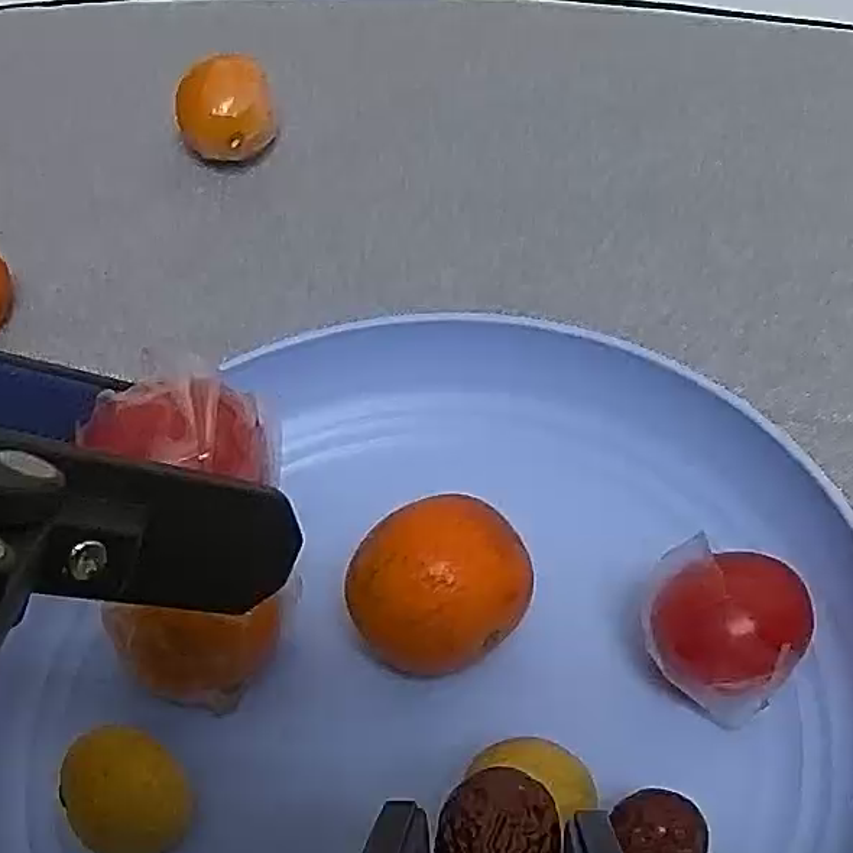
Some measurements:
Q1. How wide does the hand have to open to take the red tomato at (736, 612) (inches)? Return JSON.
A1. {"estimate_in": 1.3}

